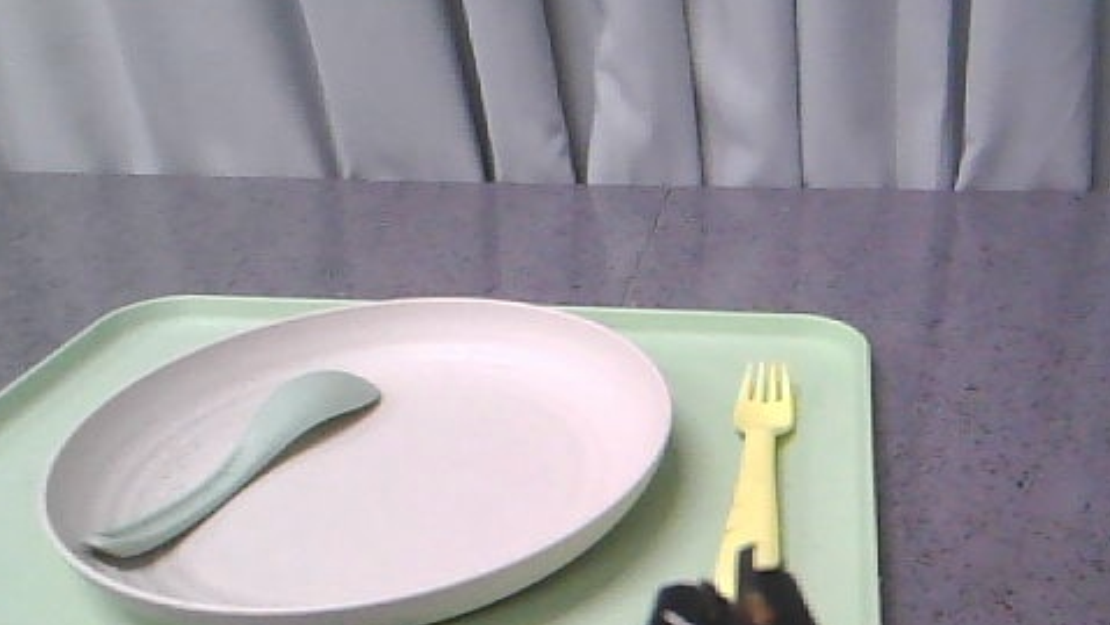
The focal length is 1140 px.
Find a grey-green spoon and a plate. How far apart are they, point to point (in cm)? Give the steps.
Grey-green spoon: pixel (305, 403), depth ≈ 47.9 cm
Plate: pixel (512, 440), depth ≈ 47.6 cm
Difference across the image ≈ 8.8 cm
Depth difference = 47.9 − 47.6 = 0.3 cm
Total distance = √(difference across the image² + depth difference²) = √(8.8² + 0.3²) = 8.8 cm
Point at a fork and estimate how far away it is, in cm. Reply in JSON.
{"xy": [765, 414], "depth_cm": 48.9}
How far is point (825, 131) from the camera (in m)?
0.77
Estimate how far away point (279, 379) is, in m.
0.51
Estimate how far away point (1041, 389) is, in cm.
51.7
